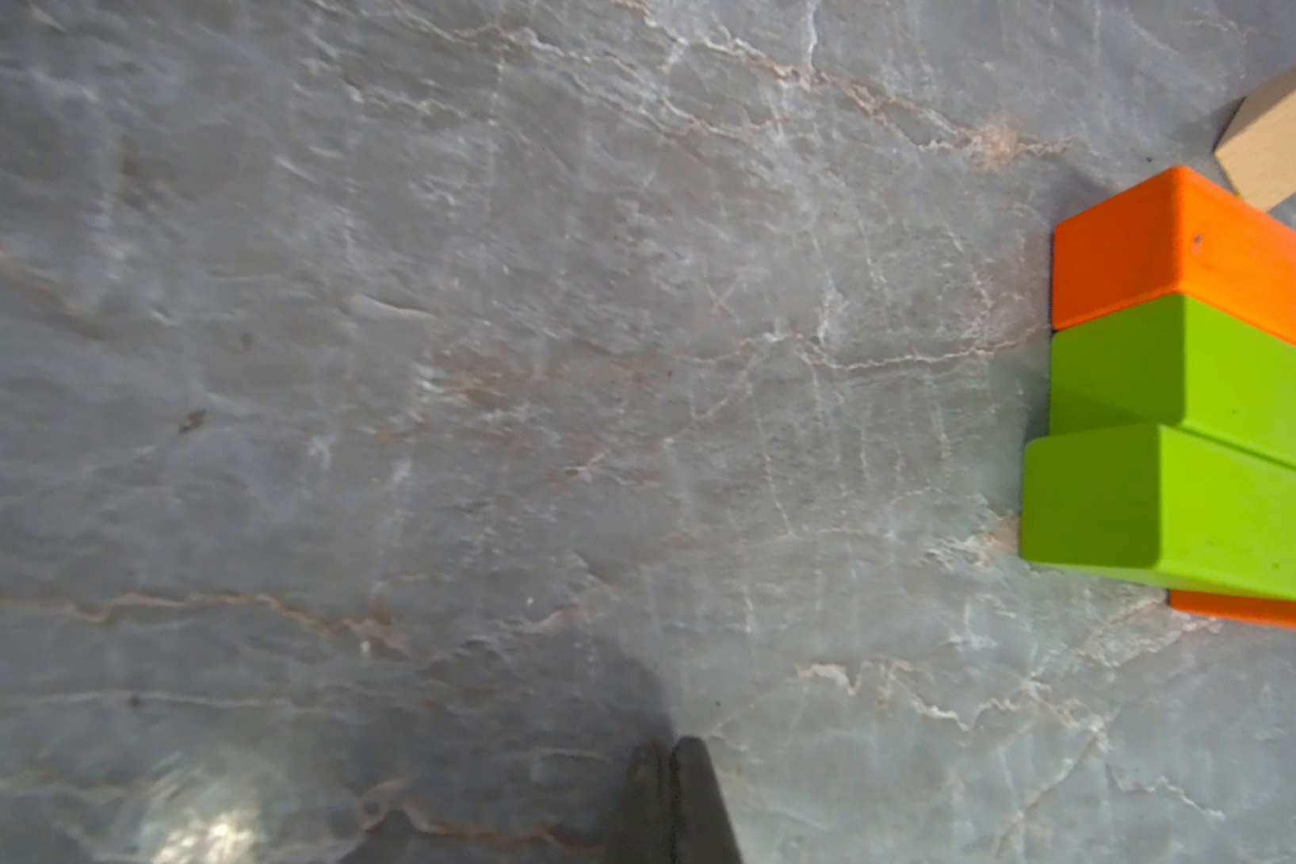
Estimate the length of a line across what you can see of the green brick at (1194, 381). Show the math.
True size ≈ 3.0 cm
Edge pixels: (1186, 431), (1207, 304)
Size in pixels = √((1207 - 1186)² + (431 - 304)²) = 129 px
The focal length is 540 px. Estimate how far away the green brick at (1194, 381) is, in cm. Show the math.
Distance from the camera = focal length × true size / size in pixels = 540 × 3.0 / 129 = 12.6 cm
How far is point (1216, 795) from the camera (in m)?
0.154
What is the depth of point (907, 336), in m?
0.129
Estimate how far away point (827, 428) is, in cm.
11.9
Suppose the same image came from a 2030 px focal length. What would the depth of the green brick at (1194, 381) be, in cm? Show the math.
Distance from the camera = focal length × true size / size in pixels = 2030 × 3.0 / 129 = 47.2 cm
